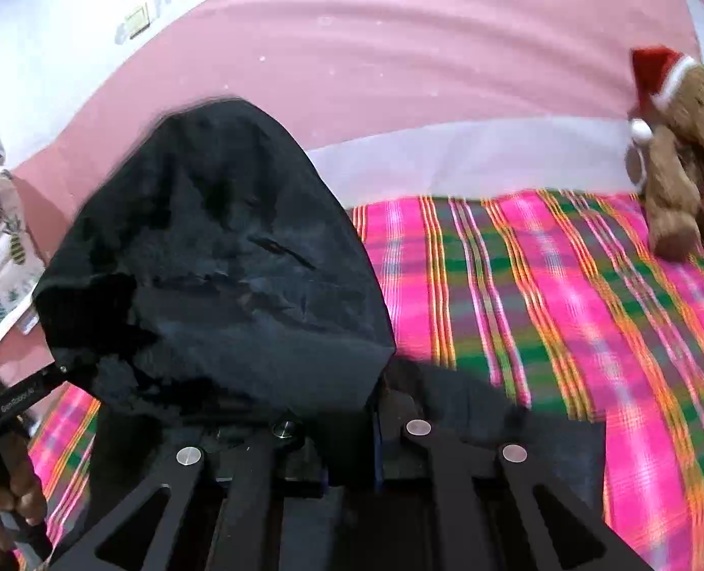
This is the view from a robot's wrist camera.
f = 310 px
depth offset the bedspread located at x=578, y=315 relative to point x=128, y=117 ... -27.6 cm
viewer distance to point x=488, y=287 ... 42.0 cm
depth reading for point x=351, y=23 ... 44.3 cm
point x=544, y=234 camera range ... 47.4 cm
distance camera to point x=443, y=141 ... 56.4 cm
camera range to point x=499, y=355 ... 32.6 cm
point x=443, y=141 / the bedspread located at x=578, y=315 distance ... 41.8 cm
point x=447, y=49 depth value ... 44.5 cm
